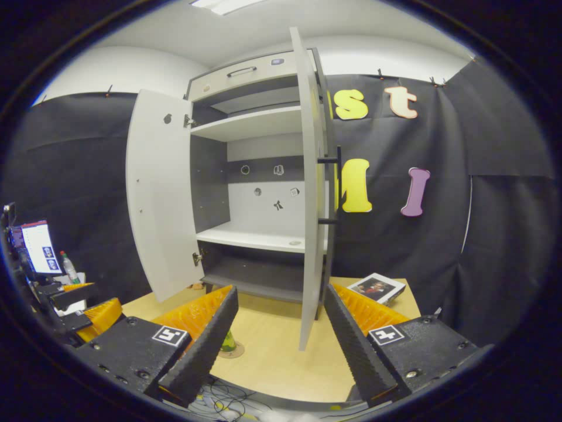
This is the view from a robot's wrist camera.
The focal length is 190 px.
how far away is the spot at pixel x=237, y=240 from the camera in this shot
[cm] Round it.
64 centimetres
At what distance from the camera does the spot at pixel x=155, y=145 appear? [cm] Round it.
45 centimetres
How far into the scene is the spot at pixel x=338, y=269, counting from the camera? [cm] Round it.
102 centimetres
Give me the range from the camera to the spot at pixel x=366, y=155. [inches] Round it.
34 inches
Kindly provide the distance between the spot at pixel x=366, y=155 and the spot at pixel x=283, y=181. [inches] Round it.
19 inches
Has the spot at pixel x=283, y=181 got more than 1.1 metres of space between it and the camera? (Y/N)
N
